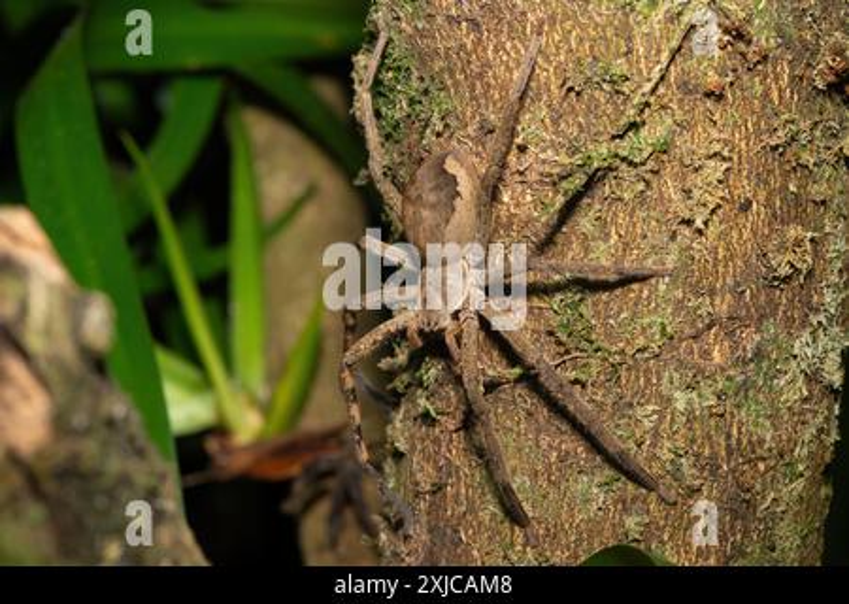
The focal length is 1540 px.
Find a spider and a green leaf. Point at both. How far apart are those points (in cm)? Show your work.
Spider: pixel (461, 331), depth: about 31.7 cm
Green leaf: pixel (87, 216), depth: about 36.6 cm
Offset across the image: about 9.2 cm
Depth offset = 36.6 - 31.7 = 4.9 cm
Total distance = sqrt(offset across the image^2 + depth offset^2) = sqrt(9.2^2 + 4.9^2) = 10.4 cm
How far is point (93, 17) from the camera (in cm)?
41.8
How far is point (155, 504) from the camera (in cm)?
25.6
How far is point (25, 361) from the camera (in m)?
0.230
